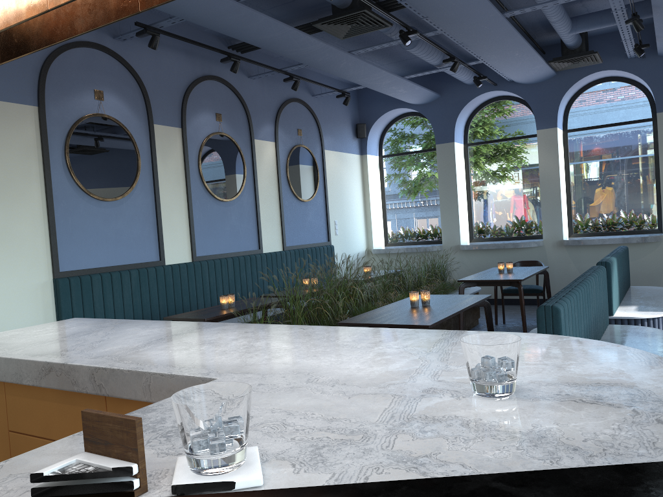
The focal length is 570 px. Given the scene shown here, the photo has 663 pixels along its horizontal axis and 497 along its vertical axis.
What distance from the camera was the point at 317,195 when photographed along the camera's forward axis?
897 centimetres

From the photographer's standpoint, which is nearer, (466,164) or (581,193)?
(581,193)

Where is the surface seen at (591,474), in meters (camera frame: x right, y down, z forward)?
(0.40, 0.35, 0.89)

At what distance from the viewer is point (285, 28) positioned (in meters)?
5.73

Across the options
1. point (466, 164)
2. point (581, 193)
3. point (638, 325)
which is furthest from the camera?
point (466, 164)

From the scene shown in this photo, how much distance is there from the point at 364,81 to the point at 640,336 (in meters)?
4.93

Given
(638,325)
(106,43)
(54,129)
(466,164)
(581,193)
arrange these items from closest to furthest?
(638,325), (54,129), (106,43), (581,193), (466,164)

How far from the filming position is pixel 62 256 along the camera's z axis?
5217 mm

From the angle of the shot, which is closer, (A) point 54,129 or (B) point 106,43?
(A) point 54,129

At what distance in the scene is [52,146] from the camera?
204 inches

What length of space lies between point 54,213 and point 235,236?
2.49m

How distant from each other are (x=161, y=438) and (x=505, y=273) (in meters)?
6.14

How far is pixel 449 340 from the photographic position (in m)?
1.57

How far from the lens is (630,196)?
8.58 meters

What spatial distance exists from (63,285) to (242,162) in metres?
2.98

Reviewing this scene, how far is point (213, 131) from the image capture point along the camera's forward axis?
7.00 meters

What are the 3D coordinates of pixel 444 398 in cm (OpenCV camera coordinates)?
(21, 28, 107)

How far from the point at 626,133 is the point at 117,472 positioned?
9.30 m

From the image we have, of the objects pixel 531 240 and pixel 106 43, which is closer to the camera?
pixel 106 43

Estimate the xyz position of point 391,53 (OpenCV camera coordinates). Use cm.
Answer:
(87, -285, 838)

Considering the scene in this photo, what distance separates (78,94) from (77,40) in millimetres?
520

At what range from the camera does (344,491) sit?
893mm

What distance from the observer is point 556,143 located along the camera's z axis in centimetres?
859
